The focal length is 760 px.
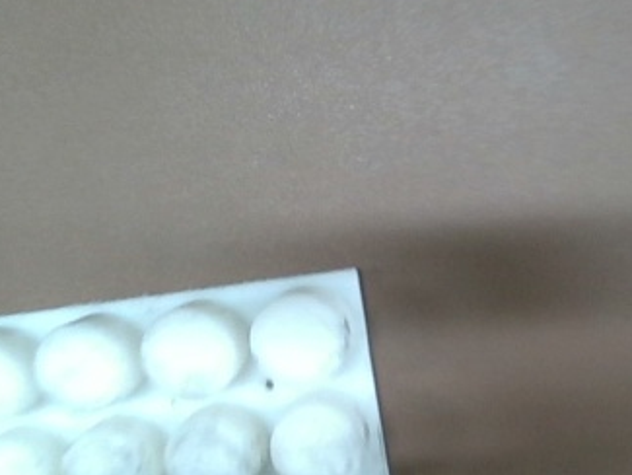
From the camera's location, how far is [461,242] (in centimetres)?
21.7

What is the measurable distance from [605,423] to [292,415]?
0.308 ft

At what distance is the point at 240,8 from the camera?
222mm

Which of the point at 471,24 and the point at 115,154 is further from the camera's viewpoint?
the point at 115,154

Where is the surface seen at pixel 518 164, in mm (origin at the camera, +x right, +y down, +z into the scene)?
(57, -21, 211)

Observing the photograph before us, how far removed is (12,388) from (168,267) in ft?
0.185

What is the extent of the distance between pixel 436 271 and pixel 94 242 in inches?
4.08

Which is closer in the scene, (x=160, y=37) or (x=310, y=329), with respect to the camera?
(x=310, y=329)

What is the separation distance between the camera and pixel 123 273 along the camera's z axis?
0.239m

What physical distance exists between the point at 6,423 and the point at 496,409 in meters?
0.149

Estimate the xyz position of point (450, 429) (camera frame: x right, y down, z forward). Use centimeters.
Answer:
(4.1, 5.9, 22.3)

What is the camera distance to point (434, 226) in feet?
0.715

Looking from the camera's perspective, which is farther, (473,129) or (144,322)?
(144,322)

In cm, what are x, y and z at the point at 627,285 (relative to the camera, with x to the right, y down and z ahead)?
(9.0, 1.3, 20.8)

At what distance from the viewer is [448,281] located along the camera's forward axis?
0.718 ft

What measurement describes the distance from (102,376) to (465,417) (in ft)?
0.352

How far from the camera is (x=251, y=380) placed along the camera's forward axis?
0.228 meters

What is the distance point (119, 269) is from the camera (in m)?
0.239

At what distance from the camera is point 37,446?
0.767 ft

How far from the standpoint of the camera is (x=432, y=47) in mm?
213
